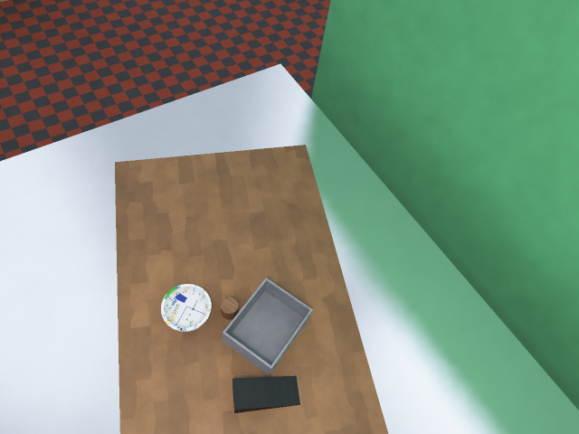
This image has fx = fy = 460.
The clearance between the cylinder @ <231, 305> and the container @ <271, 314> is 0.8cm.
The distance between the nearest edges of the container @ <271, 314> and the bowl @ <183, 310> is 3.9cm.
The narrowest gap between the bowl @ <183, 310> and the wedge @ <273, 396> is 10.2cm.
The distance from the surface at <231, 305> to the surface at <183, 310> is 8.5cm.
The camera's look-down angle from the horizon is 58 degrees.
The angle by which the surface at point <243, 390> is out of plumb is 71 degrees.
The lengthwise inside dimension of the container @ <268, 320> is 11.1cm.
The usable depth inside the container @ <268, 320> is 4.5cm.
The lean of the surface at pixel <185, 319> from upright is 90 degrees.
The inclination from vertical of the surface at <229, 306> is 89 degrees.
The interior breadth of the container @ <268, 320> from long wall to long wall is 8.8cm.
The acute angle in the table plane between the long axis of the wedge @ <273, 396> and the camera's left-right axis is 8 degrees.
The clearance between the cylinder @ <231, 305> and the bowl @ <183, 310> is 1.6cm.
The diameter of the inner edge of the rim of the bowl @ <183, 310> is 7.2cm.
